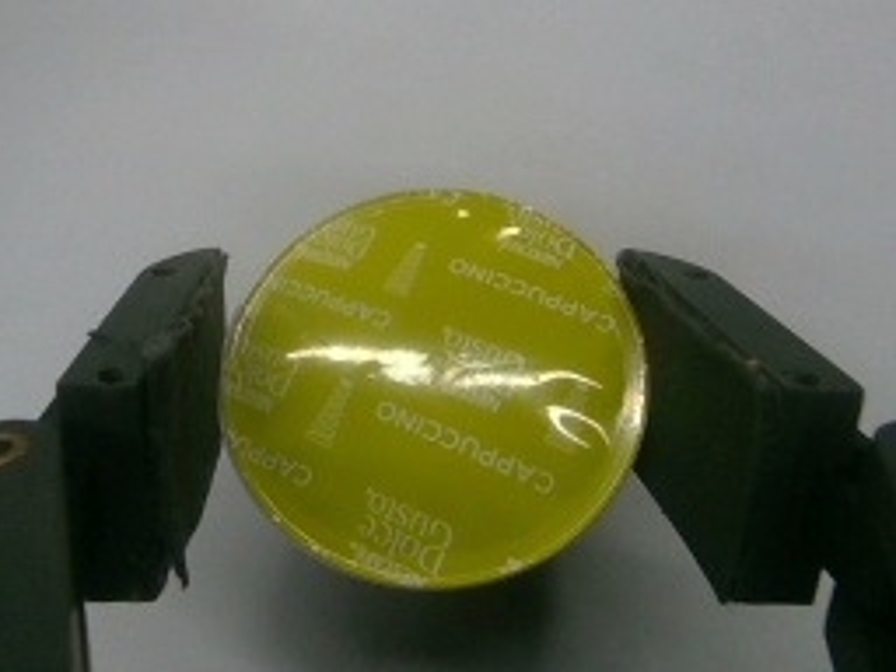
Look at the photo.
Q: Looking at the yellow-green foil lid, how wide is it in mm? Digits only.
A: 46
